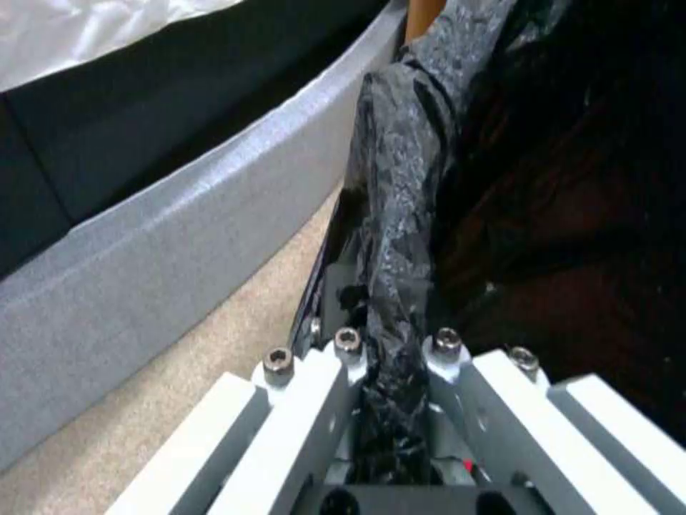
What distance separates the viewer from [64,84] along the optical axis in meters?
0.321

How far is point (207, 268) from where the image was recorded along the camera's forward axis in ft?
1.671

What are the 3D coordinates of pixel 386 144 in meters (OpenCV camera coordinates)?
(0.016, -0.030, 0.125)

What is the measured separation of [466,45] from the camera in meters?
0.141

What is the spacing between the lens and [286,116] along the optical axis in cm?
54.7

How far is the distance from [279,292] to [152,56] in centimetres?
31.3

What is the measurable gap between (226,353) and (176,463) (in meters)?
0.483

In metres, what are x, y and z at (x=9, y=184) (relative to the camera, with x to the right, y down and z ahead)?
(-0.313, -0.050, 0.322)

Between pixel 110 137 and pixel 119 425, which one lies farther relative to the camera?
pixel 119 425

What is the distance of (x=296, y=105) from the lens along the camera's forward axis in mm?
562

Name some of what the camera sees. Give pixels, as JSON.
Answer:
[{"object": "black liner", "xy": [400, 214]}]

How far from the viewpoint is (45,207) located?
35.5 centimetres

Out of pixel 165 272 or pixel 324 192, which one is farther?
pixel 324 192

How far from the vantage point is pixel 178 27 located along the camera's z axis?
0.385 m

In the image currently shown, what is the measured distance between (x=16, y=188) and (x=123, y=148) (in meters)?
0.100

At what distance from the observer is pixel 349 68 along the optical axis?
2.138 feet

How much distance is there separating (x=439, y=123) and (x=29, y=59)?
12.88 inches

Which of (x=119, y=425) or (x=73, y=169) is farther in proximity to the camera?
(x=119, y=425)
